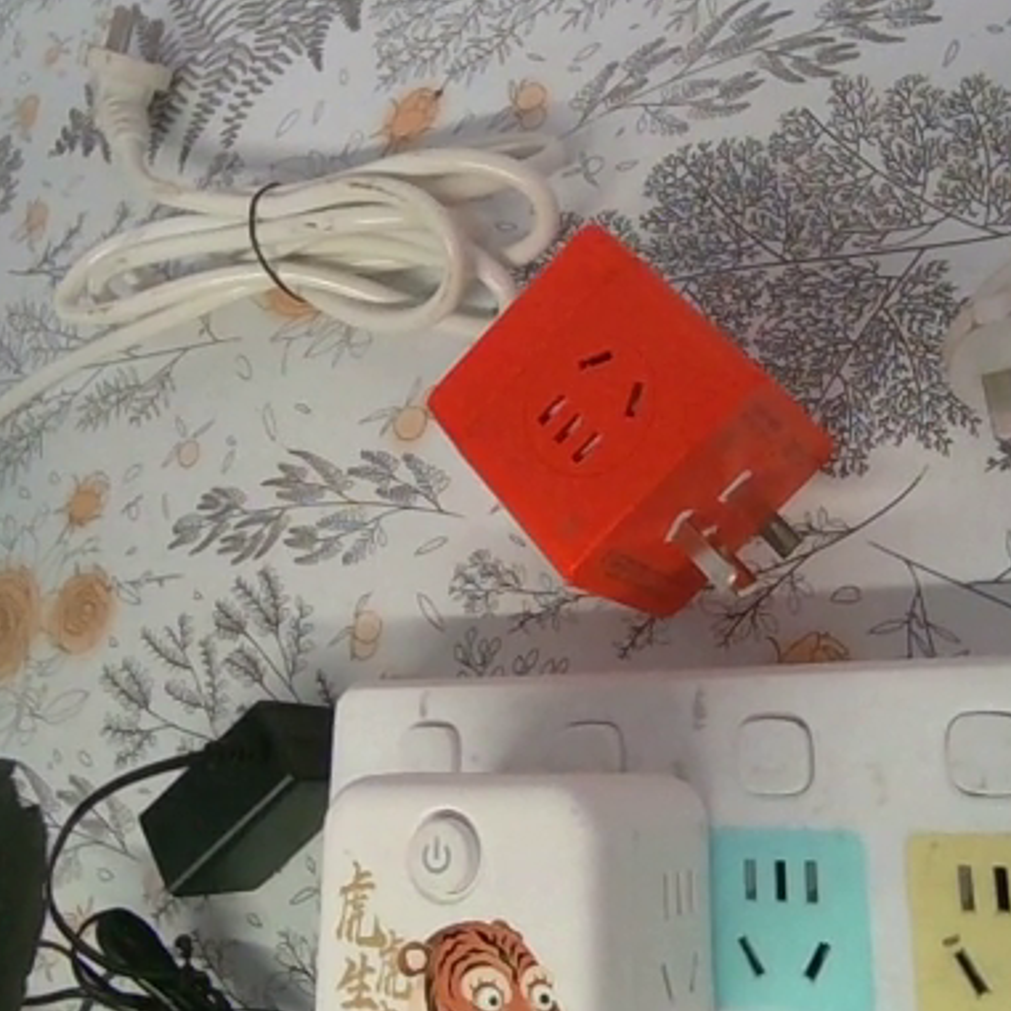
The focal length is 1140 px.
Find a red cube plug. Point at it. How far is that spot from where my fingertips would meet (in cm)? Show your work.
Where the fingertips would meet: pixel (579, 821), depth ≈ 9.5 cm
Red cube plug: pixel (622, 420), depth ≈ 23.8 cm
Forward = object depth - fingertip depth = 23.8 - 9.5 = 14.3 cm
Right of the fingertips ≈ 1.2 cm
Down from the fingertips ≈ -3.3 cm
Distance = sqrt(forward^2 + right^2 + down^2) = sqrt(14.3^2 + 1.2^2 + (-3.3)^2) = 14.7 cm
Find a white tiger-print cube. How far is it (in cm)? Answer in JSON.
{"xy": [516, 911], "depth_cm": 18.6}
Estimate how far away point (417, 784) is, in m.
0.20
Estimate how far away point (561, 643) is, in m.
0.29
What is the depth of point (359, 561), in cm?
33.3
